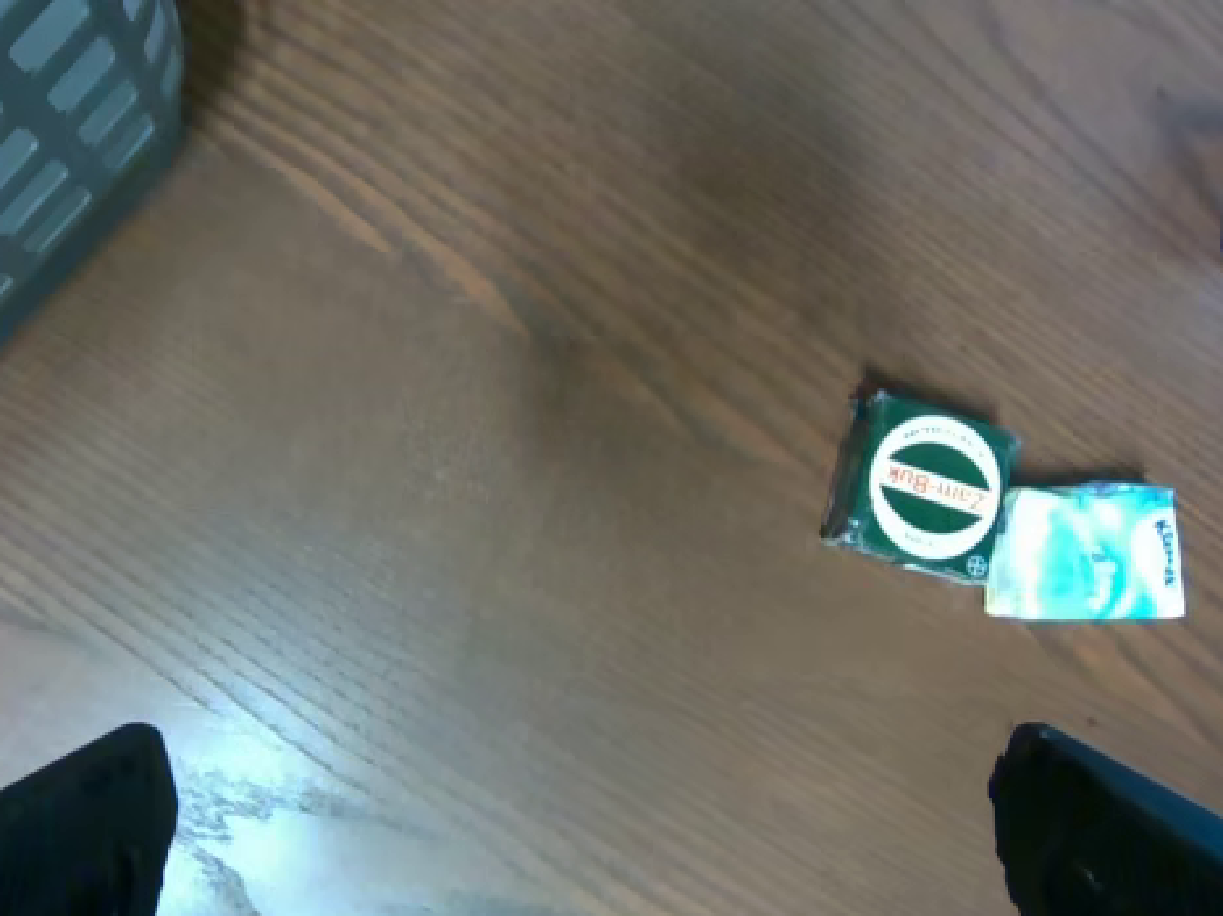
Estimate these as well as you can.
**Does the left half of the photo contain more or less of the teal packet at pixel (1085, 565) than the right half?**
less

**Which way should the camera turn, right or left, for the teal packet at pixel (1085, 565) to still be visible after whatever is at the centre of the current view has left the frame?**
right

